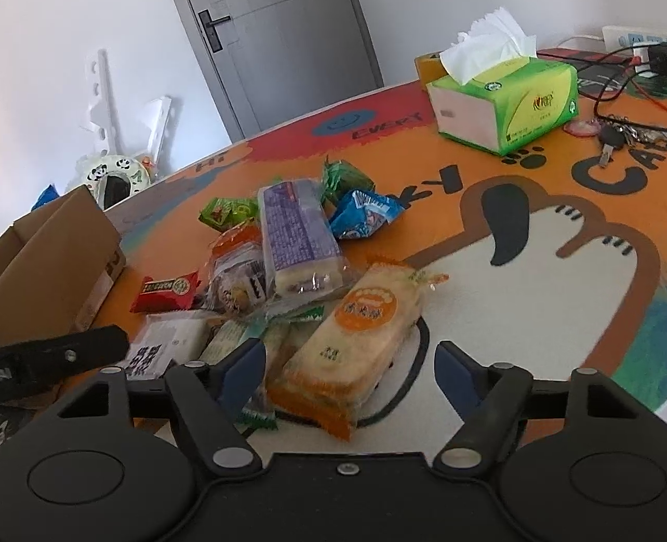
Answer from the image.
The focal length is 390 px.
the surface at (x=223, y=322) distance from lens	22 centimeters.
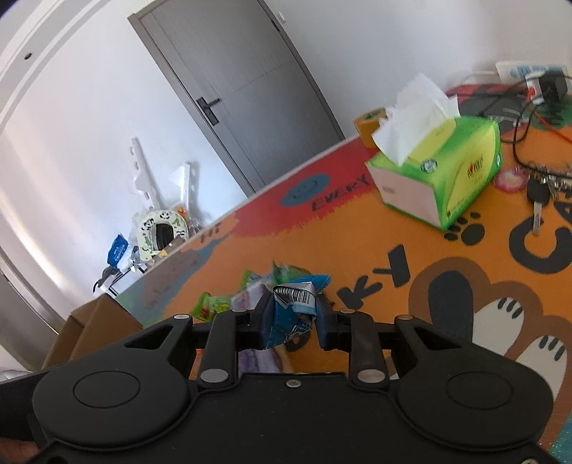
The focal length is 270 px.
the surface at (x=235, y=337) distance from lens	8 centimeters.
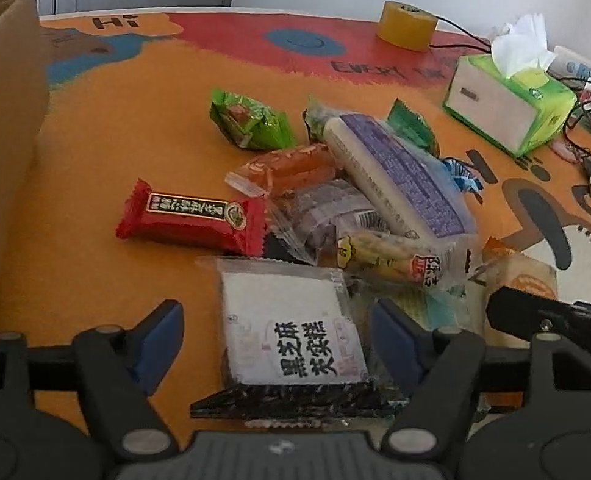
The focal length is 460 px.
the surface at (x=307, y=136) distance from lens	33 centimeters.
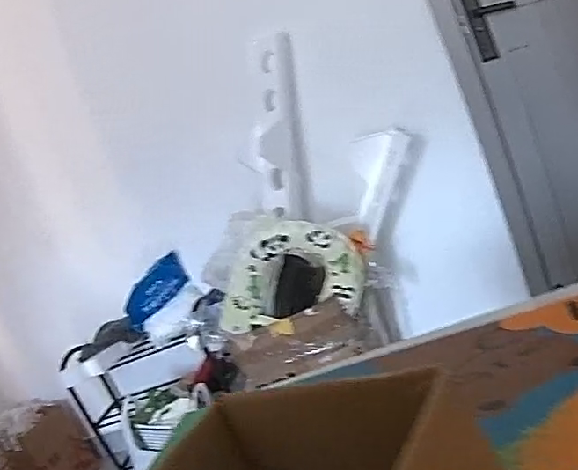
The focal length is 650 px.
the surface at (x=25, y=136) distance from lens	227 centimeters.
